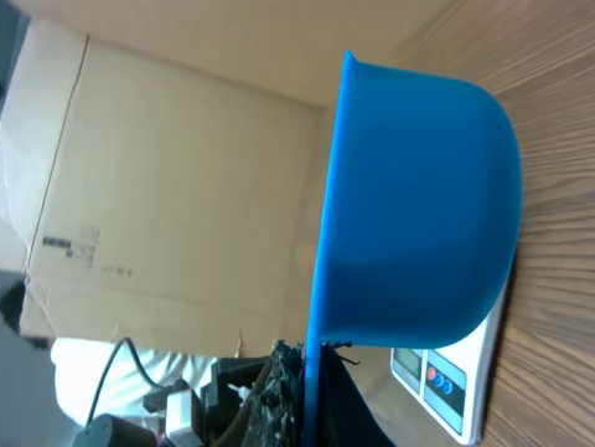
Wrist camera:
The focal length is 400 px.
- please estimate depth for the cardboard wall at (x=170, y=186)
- 108.3 centimeters.
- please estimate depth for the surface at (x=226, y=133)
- 111.0 centimeters.
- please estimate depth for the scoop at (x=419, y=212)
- 9.0 centimeters.
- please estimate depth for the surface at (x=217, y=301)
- 114.5 centimeters.
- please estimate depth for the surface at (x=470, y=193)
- 9.1 centimeters.
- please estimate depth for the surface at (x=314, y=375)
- 7.6 centimeters.
